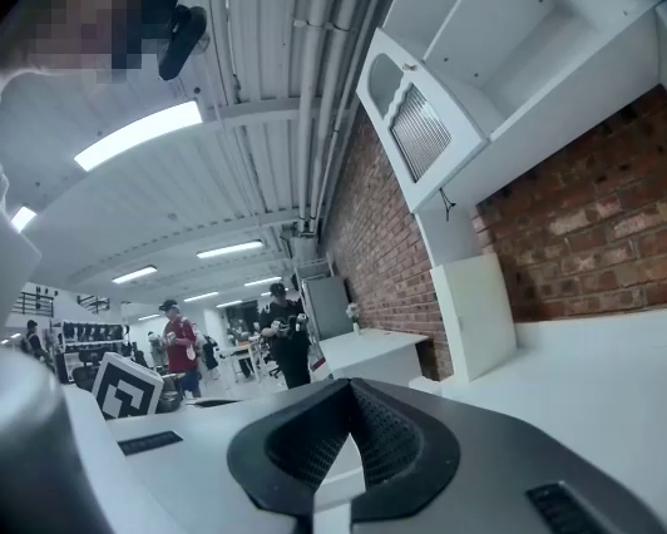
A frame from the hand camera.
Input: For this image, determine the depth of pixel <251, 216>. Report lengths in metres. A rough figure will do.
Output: From where the picture was taken, pixel <251, 216> is about 3.0 m away.
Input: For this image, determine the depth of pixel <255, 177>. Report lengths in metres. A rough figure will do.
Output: From where the picture was taken, pixel <255, 177> is about 2.3 m away.
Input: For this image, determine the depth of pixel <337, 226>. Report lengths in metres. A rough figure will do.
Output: From where the picture was taken, pixel <337, 226> is about 2.5 m away.
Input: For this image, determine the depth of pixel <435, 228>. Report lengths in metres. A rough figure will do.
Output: From where the picture was taken, pixel <435, 228> is about 0.5 m away.
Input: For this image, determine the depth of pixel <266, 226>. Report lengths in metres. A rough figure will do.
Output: From where the picture was taken, pixel <266, 226> is about 3.1 m away.
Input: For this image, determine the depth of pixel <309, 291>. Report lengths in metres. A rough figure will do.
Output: From where the picture was taken, pixel <309, 291> is about 2.4 m away.
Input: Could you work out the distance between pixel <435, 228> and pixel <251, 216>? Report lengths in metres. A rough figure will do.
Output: Pixel <251, 216> lies at a distance from pixel <435, 228> of about 3.1 m.
